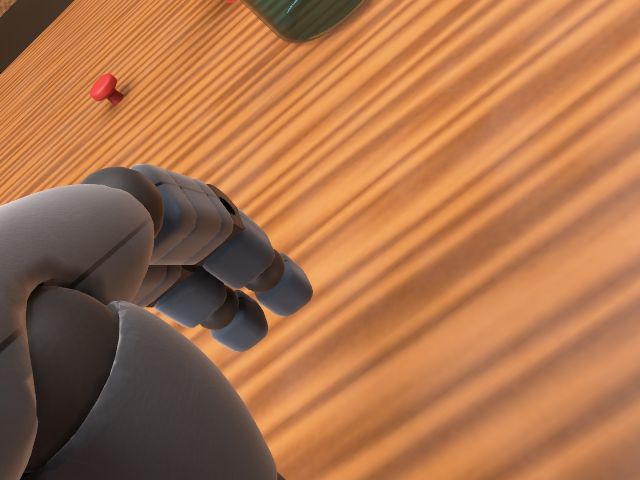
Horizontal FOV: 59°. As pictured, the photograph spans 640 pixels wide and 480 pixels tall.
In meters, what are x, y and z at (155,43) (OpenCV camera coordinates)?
(-0.185, -0.221, 0.636)

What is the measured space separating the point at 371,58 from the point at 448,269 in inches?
7.07

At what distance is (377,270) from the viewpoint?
0.264m

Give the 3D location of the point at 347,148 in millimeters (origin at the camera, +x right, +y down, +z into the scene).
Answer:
(16, -53, 328)

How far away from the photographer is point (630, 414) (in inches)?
6.84

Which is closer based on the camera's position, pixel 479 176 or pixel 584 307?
pixel 584 307

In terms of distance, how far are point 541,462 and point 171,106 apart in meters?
0.435

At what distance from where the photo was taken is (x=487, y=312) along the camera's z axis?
8.66 inches

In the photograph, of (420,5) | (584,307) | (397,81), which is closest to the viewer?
(584,307)

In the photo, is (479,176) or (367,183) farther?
(367,183)

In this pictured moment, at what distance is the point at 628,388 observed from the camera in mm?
178

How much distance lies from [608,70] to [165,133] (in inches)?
13.94

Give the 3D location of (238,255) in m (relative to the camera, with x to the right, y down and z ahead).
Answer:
(-0.023, 0.004, 0.158)

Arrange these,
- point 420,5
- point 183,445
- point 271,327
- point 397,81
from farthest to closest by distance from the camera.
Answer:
point 420,5, point 397,81, point 271,327, point 183,445

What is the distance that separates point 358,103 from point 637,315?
0.208m

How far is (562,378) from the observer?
19.1 centimetres

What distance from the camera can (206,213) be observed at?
0.440ft

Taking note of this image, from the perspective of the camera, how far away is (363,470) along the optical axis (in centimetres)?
21.5

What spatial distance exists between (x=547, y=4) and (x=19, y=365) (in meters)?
0.310

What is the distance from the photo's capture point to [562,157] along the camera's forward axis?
23.8 centimetres

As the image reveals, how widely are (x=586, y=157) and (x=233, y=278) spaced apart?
0.517ft

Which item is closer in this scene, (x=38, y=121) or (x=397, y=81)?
(x=397, y=81)

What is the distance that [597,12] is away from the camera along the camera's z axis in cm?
27.1
